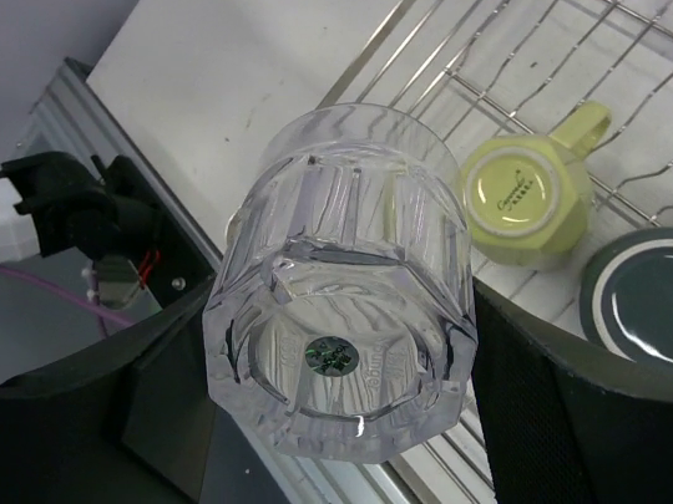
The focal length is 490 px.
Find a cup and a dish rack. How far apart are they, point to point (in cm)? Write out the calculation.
Cup: pixel (527, 181), depth ≈ 25.3 cm
Dish rack: pixel (544, 11), depth ≈ 40.0 cm
Gap in the image plane ≈ 16.4 cm
Depth gap = 40.0 - 25.3 = 14.7 cm
Distance = sqrt(gap in the image plane^2 + depth gap^2) = sqrt(16.4^2 + 14.7^2) = 22.0 cm
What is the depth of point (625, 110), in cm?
36.4
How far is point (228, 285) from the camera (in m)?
0.104
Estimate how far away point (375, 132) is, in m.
0.139
